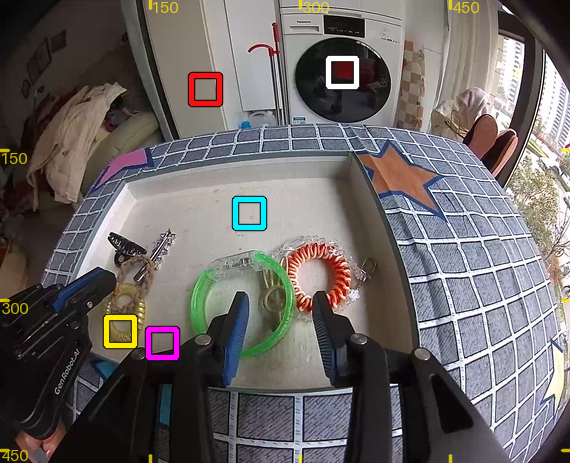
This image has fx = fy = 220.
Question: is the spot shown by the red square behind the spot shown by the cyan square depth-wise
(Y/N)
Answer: Y

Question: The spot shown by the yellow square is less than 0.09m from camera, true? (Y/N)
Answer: N

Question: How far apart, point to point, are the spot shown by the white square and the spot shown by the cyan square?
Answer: 1.062m

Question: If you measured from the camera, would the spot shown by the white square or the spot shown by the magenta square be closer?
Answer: the spot shown by the magenta square

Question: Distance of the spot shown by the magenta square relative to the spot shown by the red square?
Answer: 0.958m

